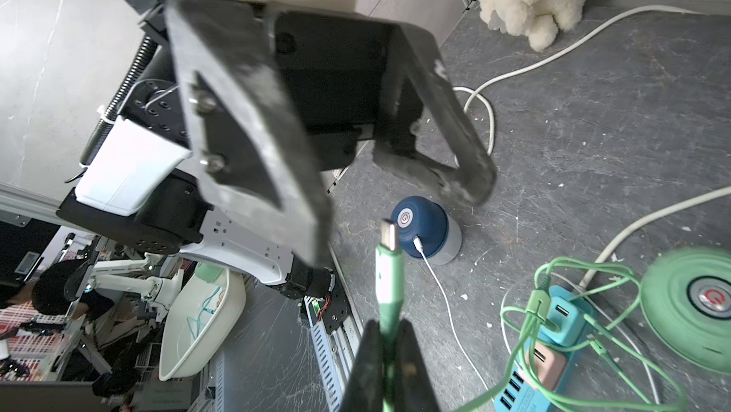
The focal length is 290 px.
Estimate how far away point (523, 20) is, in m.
0.51
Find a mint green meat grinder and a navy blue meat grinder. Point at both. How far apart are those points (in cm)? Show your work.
Mint green meat grinder: pixel (721, 308), depth ≈ 21.0 cm
Navy blue meat grinder: pixel (424, 229), depth ≈ 43.2 cm
Gap across the image ≈ 19.6 cm
Depth gap = 43.2 - 21.0 = 22.2 cm
Total distance = √(gap across the image² + depth gap²) = √(19.6² + 22.2²) = 29.6 cm
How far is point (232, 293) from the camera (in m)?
0.84
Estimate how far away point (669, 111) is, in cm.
37.8
